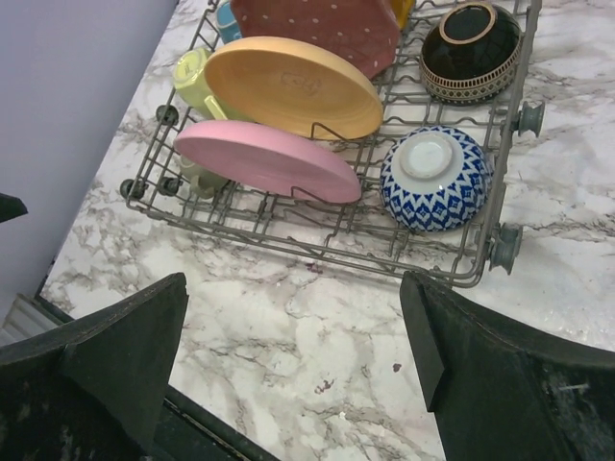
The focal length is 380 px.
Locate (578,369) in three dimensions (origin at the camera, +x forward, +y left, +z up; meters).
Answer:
(0.053, -0.038, -0.019)

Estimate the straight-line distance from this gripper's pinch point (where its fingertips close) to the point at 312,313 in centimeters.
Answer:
29.9

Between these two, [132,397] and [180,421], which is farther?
[180,421]

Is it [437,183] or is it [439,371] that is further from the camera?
[437,183]

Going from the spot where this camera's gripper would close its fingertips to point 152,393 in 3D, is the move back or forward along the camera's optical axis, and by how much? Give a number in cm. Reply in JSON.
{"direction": "back", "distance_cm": 3.3}

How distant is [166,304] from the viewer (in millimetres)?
128

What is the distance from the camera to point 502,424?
7.5cm

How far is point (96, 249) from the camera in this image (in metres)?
0.66

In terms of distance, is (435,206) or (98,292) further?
(98,292)

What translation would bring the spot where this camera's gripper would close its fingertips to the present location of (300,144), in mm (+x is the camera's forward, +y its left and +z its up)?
(166, 3, 94)

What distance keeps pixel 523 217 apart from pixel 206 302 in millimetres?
396

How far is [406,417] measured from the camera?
0.36 m

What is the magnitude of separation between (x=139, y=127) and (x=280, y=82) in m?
0.41

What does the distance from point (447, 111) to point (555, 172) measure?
13.6 cm

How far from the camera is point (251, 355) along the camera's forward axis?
0.46 meters

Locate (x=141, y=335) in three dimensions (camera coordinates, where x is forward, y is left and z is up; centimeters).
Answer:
(10.9, 4.9, -3.0)

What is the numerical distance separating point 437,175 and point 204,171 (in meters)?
0.31

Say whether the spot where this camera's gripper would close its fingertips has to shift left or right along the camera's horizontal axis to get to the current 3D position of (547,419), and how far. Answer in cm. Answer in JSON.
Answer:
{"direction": "right", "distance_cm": 4.5}

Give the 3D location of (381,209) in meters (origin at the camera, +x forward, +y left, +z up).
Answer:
(0.439, -0.082, 0.027)

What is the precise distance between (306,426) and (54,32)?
76.2 cm

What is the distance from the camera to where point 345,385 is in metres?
0.40

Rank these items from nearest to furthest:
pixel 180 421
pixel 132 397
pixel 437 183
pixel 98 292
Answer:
pixel 132 397
pixel 437 183
pixel 180 421
pixel 98 292

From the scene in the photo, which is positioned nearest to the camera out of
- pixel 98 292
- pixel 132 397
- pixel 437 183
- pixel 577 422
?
pixel 577 422

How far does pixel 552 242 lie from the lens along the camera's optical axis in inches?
13.86

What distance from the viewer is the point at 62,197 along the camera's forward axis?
72.6 cm

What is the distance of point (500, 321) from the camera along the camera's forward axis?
0.09 meters

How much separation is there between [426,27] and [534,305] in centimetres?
37.0
